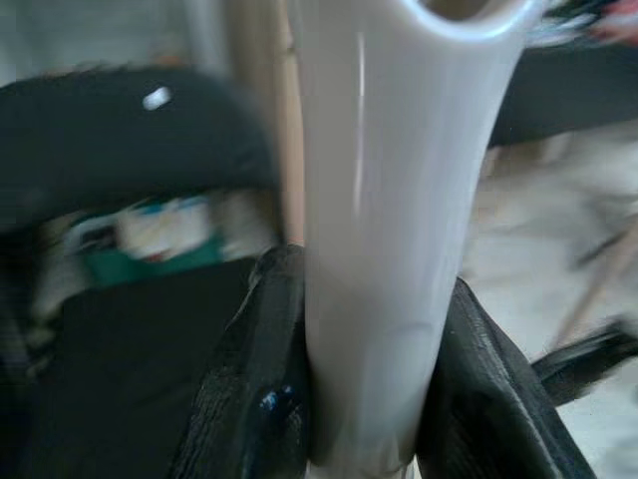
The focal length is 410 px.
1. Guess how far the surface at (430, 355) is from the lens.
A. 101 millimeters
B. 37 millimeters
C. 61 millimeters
C.
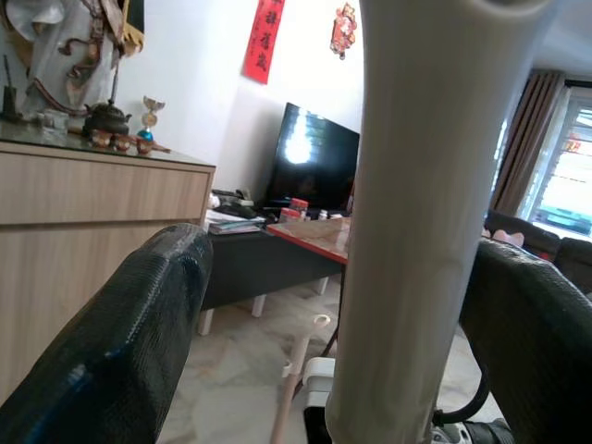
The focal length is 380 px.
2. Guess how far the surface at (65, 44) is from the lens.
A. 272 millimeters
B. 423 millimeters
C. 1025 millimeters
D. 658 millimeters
C.
